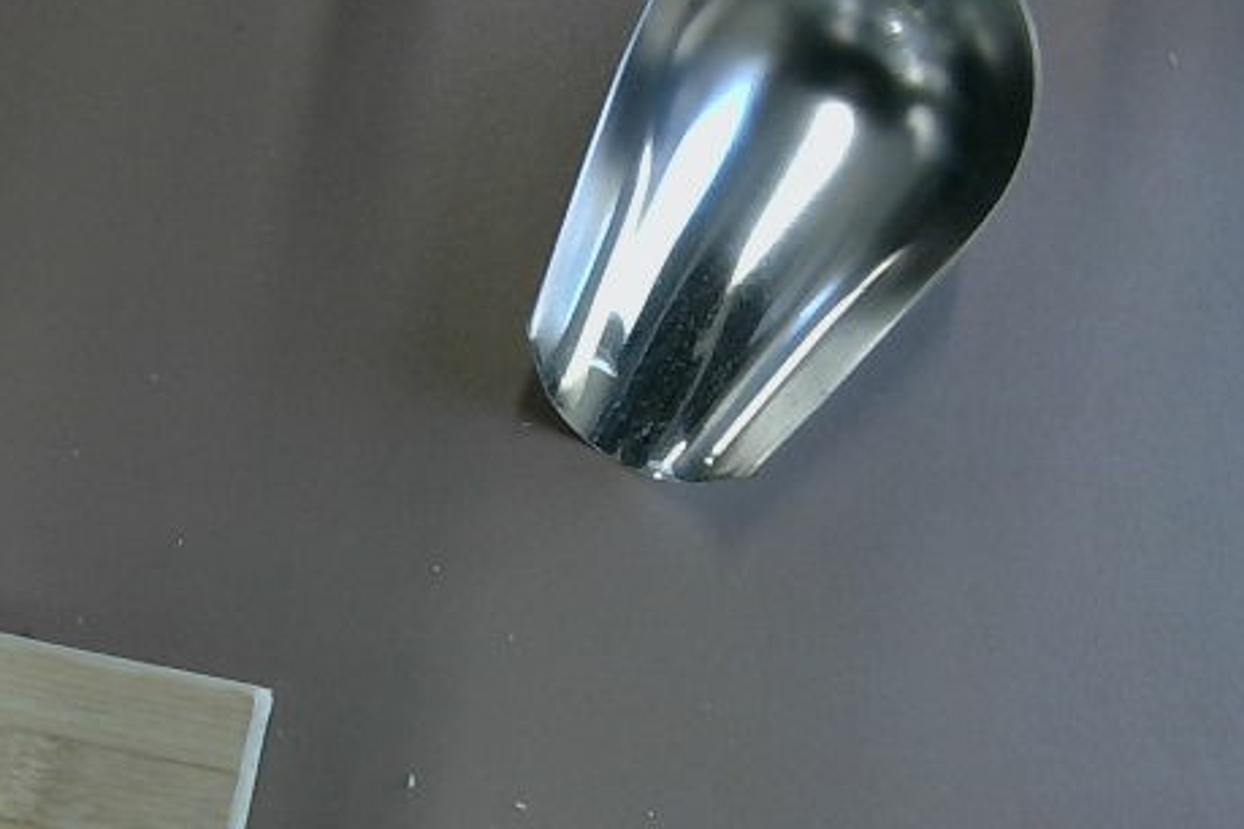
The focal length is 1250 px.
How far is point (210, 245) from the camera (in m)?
0.33
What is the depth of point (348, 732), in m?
0.32
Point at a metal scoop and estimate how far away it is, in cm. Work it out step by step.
Position in the image: (817, 112)
Endpoints: (608, 96), (971, 230)
Size in pixels = √((971 − 608)² + (230 − 96)²) = 387 px
Physical size ≈ 9.3 cm
Distance from the camera = focal length × physical size / size in pixels = 1250 × 9.3 / 387 = 30.0 cm
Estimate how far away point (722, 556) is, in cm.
32.6
